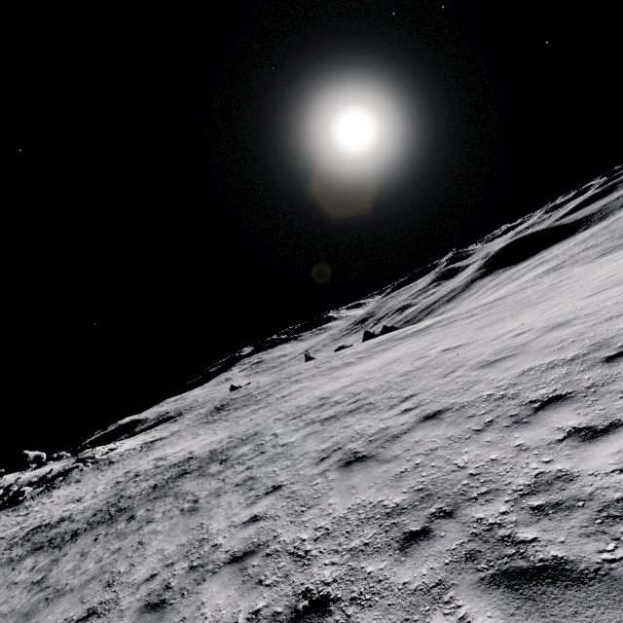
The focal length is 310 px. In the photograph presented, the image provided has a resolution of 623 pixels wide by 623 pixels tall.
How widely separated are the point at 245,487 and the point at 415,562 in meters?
6.42

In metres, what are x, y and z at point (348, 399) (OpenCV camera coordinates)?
(1.44, 3.48, 12.30)

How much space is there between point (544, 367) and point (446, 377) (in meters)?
2.94

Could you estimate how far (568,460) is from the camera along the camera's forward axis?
131 inches

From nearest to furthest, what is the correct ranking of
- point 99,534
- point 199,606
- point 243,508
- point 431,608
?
1. point 431,608
2. point 199,606
3. point 243,508
4. point 99,534

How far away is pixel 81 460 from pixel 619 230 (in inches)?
4670

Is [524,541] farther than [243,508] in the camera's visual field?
No

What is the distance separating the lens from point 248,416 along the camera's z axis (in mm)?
22656

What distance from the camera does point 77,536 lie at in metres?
13.1

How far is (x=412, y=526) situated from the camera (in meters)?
3.70

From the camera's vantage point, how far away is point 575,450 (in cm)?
343

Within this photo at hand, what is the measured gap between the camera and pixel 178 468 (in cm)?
1661

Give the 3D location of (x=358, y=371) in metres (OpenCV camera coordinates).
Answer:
(2.70, 3.43, 17.84)

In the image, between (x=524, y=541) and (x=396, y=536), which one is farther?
(x=396, y=536)

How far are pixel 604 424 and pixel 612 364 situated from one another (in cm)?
158

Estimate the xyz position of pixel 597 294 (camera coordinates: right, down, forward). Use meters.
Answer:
(7.83, -0.47, 8.54)

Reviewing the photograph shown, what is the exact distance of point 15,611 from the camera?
837 cm

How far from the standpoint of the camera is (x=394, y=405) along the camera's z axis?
848 centimetres

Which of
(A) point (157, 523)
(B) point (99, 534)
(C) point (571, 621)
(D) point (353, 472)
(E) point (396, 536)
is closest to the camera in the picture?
(C) point (571, 621)

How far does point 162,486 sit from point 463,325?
16.5 m

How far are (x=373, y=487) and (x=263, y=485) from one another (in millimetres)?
4011

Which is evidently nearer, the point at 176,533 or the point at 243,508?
the point at 243,508

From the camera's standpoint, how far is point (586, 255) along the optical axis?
70250 mm
